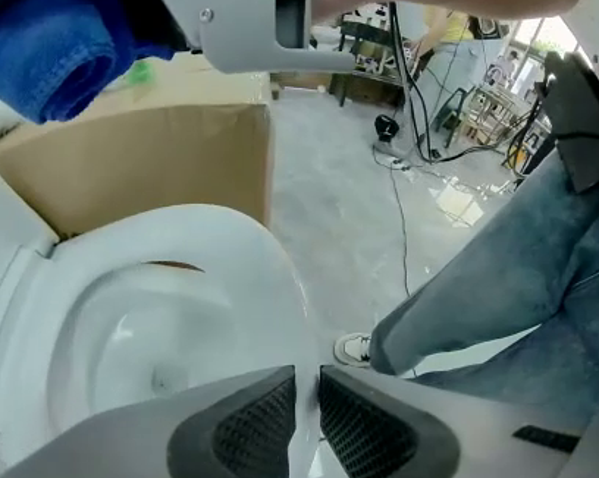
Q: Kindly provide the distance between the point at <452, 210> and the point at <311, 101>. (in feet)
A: 6.1
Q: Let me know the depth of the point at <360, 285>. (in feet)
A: 3.1
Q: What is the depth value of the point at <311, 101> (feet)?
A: 7.5
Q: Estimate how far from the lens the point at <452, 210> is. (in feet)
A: 4.6
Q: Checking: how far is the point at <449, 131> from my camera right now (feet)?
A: 7.1
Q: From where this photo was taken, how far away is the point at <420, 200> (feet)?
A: 4.6
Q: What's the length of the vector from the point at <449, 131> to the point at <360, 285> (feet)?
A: 8.0
